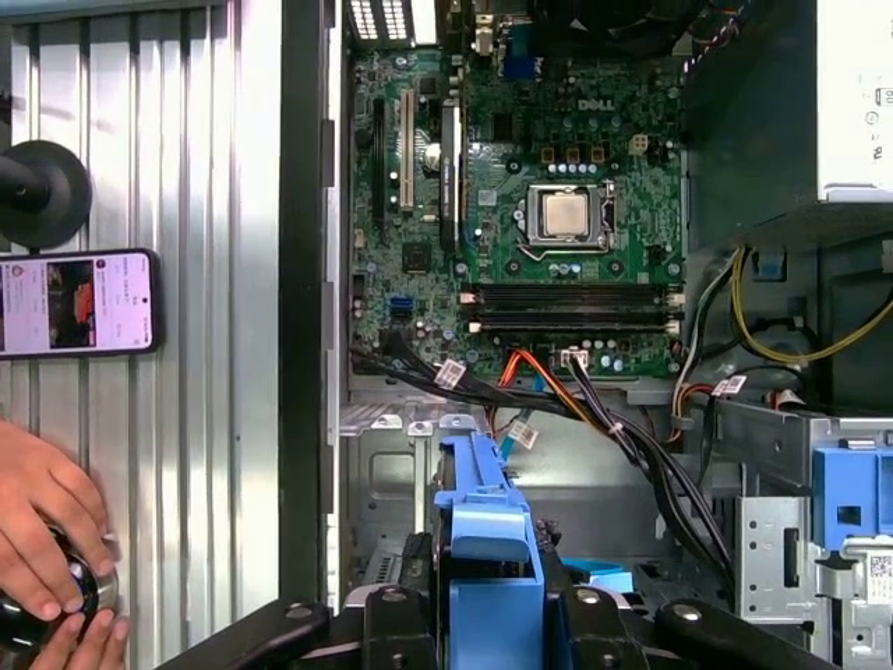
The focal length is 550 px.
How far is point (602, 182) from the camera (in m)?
0.405
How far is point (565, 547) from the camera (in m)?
0.422
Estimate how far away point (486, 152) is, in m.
0.409
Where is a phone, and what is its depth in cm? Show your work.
Location: (85, 303)
Opposite edges: (76, 253), (81, 354)
Size in pixels = √((81 − 76)² + (354 − 253)²) = 101 px
True size ≈ 7.8 cm
Distance from the camera = focal length × true size / size in pixels = 550 × 7.8 / 101 = 42.5 cm
